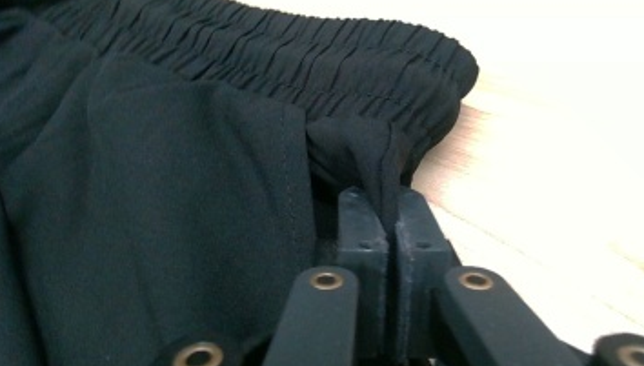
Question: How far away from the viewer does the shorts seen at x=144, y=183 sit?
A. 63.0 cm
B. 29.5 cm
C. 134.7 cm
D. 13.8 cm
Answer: D

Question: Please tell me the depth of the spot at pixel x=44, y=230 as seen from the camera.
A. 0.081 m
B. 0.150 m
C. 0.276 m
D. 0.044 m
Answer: B

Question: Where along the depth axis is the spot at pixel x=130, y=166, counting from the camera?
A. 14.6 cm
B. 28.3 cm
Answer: A

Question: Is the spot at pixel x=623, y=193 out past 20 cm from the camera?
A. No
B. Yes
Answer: A

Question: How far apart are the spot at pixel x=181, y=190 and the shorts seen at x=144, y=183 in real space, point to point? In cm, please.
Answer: 1.5 cm

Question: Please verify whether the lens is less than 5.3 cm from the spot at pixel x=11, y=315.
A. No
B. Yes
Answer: A

